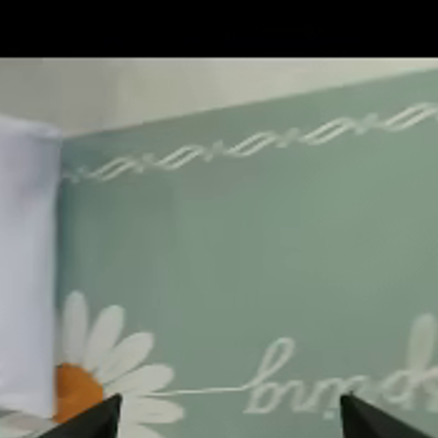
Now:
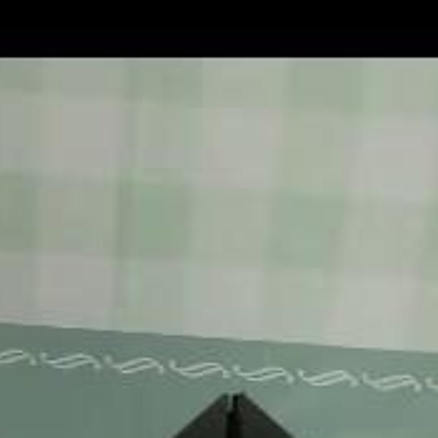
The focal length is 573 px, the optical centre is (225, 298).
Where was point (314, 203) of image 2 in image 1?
out of view
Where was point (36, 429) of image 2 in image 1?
[96, 268]
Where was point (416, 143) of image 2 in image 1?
out of view
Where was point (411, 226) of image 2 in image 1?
out of view
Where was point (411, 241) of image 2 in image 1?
out of view
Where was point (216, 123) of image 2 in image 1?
out of view
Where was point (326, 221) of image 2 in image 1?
out of view
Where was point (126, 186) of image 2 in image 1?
out of view
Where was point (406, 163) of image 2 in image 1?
out of view
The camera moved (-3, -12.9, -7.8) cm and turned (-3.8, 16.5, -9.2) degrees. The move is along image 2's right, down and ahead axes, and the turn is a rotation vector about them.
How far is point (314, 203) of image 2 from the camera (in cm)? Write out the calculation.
Match in image 1: out of view, so can't triangulate
Estimated depth ~ 31.2 cm
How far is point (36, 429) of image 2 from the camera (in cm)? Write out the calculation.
Match in image 1: (96, 268)
Lens distortion: small
Corrected for the turn = (96, 268) rotated by (3.8, -16.5, 9.2) degrees = (-85, 187)
Disparity in y = 187 - 429 = -242 px
Pixels from centre = 187 - 298 = -111 px
Depth = (focal length * move down - pixels from centre * move ahead) / disparity = (573 * (-12.9) - (-111) * (-7.8)) / (-242) = (-7391.7 - 865.8) / (-242) = -8257.5 / (-242) = 34.1 cm
